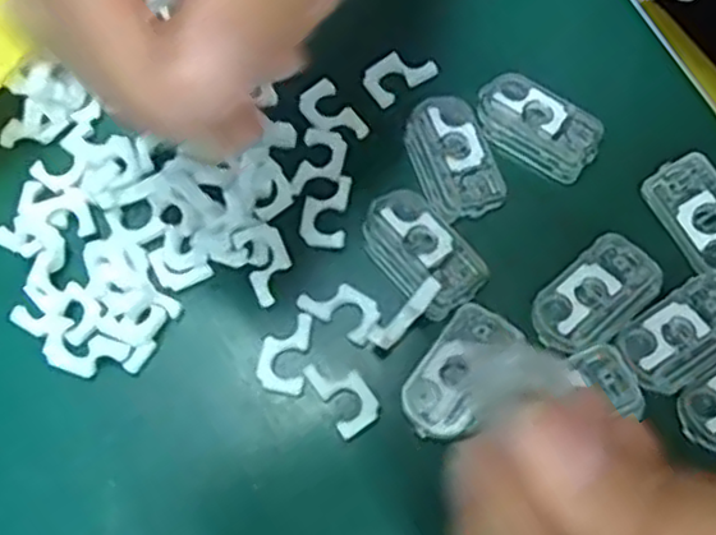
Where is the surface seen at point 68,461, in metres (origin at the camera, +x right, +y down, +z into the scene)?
(-0.074, 0.049, 0.214)

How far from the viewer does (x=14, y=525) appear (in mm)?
209

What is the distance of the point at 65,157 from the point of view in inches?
9.41

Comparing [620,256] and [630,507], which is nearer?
[630,507]

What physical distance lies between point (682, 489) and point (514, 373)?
4.02 inches

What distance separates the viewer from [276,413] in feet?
0.710

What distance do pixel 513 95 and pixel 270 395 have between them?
0.111 metres

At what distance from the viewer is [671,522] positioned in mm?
110

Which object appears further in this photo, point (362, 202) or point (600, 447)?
point (362, 202)

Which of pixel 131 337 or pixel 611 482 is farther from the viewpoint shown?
pixel 131 337

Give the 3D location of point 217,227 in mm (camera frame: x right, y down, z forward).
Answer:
(-38, -11, 224)

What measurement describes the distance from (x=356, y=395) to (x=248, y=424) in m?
0.029

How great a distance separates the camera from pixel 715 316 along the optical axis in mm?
218

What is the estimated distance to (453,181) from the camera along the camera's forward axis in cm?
23.0

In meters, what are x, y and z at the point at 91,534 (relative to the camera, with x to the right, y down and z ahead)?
(-0.066, 0.067, 0.209)

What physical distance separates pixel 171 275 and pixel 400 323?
6.4 cm

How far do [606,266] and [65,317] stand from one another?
0.147 meters

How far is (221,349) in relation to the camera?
223mm

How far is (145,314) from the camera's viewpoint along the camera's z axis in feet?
0.736

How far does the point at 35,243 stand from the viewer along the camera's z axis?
22.9cm
